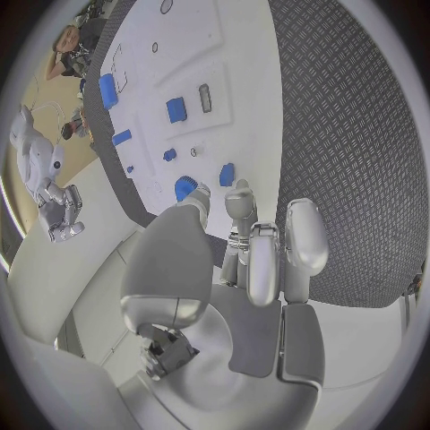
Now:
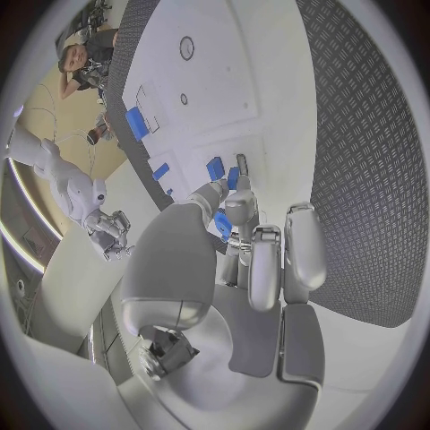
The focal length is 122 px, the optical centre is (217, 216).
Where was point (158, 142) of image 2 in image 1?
[124, 109]
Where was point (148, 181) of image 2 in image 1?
[113, 171]
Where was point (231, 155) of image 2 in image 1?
[194, 89]
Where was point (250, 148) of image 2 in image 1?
[214, 78]
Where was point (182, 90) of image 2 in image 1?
[155, 40]
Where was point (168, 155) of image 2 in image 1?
[132, 120]
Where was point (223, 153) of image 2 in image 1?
[186, 93]
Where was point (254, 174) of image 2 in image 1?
[219, 107]
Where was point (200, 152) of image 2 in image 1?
[163, 102]
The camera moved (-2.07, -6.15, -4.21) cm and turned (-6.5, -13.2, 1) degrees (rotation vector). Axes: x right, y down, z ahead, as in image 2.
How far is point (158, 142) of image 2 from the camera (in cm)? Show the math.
Match in image 1: (124, 109)
Lens distortion: too large to triangulate
Estimated depth ≈ 23.2 cm
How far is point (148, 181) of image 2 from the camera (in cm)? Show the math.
Match in image 1: (113, 171)
Lens distortion: too large to triangulate
Estimated depth ≈ 49.5 cm
